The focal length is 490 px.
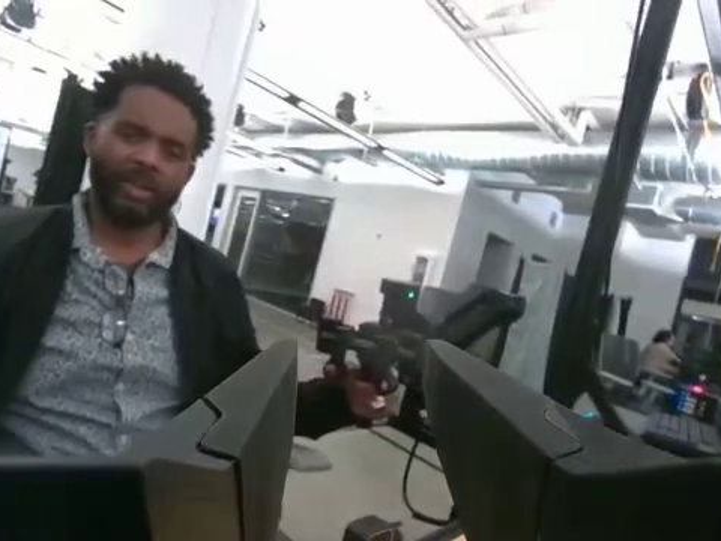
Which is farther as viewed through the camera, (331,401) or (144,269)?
(331,401)

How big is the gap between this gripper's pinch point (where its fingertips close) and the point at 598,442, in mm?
54

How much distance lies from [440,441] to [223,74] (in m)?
3.18

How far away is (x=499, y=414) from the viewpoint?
7.4 cm

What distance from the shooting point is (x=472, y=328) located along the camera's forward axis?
985mm

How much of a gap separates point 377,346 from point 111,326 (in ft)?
1.28

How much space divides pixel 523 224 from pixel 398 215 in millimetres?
1208

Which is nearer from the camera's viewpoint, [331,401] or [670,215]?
[331,401]

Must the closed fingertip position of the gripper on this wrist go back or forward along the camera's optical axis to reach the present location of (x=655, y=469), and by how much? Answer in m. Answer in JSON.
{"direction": "back", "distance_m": 0.063}

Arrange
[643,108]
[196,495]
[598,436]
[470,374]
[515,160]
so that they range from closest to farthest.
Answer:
[196,495] < [598,436] < [470,374] < [643,108] < [515,160]

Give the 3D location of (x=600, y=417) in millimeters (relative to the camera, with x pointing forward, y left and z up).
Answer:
(753, -358, -220)

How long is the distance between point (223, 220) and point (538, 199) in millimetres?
3113

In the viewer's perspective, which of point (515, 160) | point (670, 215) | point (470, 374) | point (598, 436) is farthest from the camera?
point (515, 160)

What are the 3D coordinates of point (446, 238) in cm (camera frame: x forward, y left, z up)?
(487.6, -83.7, 31.4)

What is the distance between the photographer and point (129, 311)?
0.65 m

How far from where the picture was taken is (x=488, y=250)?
487.9 cm

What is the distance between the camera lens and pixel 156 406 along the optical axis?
2.167ft

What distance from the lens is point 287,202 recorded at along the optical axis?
487.1cm

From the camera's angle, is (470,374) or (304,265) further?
(304,265)

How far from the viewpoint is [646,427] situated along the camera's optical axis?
1.16m

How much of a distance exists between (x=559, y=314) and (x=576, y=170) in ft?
14.08

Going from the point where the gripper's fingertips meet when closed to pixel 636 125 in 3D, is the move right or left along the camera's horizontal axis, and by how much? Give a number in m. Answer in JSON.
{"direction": "right", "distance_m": 0.416}

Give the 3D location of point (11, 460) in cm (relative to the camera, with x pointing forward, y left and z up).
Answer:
(3.2, 2.4, -1.3)

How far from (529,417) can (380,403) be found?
748 millimetres

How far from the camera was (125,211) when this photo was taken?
0.64m

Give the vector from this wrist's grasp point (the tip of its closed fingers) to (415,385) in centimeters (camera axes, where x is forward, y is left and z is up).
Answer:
(82.9, -10.1, -20.0)

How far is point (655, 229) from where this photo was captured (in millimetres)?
4160
